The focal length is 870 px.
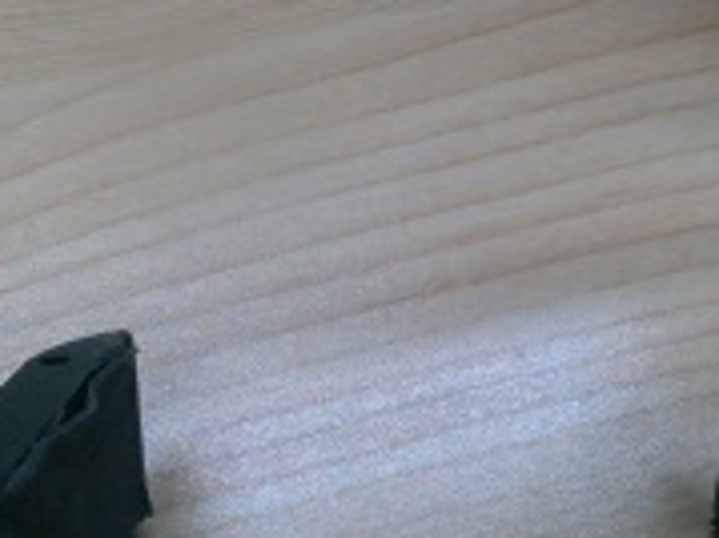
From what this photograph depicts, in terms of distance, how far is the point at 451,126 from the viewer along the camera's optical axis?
0.14 metres

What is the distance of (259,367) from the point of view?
114 mm

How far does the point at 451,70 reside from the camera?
0.14 metres

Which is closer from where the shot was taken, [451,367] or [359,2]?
[451,367]

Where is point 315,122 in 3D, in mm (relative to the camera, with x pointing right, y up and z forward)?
(-7, 23, 138)

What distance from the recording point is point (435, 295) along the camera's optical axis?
12.1 centimetres

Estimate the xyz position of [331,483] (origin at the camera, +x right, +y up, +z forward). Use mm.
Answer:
(-3, -26, 105)

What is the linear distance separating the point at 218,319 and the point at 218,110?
38 mm

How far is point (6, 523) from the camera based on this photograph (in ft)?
0.20

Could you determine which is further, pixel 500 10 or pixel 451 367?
pixel 500 10

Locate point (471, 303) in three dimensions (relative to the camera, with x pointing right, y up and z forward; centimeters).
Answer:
(1.5, -0.5, 12.0)

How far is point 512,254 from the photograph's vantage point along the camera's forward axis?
125 mm

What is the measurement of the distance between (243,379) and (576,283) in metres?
0.05

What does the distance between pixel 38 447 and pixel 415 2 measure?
4.37 inches

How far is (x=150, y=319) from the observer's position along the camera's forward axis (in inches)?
4.62

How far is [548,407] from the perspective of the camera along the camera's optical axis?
0.366 ft

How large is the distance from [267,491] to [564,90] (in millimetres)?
81

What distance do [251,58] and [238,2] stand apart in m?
0.01

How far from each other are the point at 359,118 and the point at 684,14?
0.06 meters

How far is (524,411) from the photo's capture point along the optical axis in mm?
111

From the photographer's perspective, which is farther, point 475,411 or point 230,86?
point 230,86
